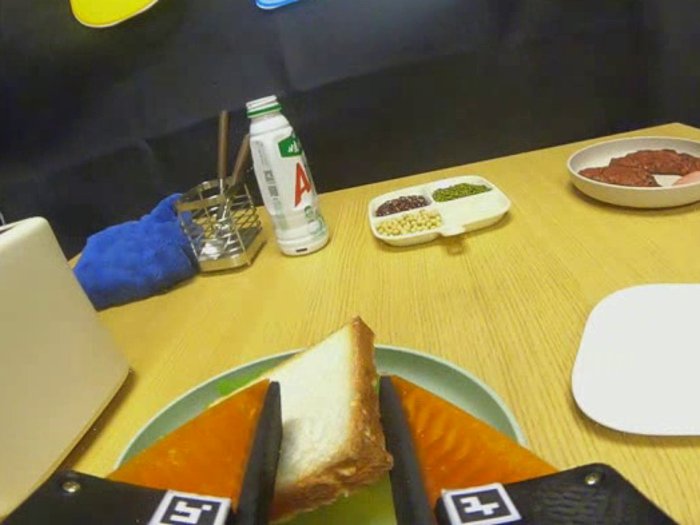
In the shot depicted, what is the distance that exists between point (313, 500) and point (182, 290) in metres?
0.43

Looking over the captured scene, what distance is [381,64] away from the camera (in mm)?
625

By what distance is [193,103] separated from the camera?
688 mm

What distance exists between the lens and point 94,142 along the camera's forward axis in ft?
2.41

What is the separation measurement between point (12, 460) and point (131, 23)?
815 mm

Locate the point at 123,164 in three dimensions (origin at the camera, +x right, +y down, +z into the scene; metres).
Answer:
(-0.442, -0.209, 0.752)

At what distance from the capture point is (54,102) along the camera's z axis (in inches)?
27.39

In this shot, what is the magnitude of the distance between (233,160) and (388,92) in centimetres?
30.1

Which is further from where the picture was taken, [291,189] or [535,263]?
[291,189]

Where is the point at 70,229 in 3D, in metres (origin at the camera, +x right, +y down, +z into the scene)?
(-0.621, -0.068, 0.830)

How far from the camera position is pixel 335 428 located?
11.8 centimetres

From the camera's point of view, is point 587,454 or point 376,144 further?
point 376,144

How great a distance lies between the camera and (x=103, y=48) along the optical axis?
645mm

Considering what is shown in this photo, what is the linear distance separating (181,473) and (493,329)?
0.24 m

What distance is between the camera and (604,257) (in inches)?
13.25

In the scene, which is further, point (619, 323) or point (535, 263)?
point (535, 263)

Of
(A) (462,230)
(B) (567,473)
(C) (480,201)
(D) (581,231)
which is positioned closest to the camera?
(B) (567,473)

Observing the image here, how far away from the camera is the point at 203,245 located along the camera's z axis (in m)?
0.52

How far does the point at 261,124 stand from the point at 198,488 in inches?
17.70

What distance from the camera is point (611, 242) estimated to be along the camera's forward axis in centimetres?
35.6

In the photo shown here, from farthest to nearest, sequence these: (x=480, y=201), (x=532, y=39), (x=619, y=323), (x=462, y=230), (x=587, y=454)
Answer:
1. (x=532, y=39)
2. (x=480, y=201)
3. (x=462, y=230)
4. (x=619, y=323)
5. (x=587, y=454)

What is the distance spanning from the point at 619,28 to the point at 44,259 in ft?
2.84

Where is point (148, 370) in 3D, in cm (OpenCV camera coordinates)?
(-16.1, 10.6, 32.2)
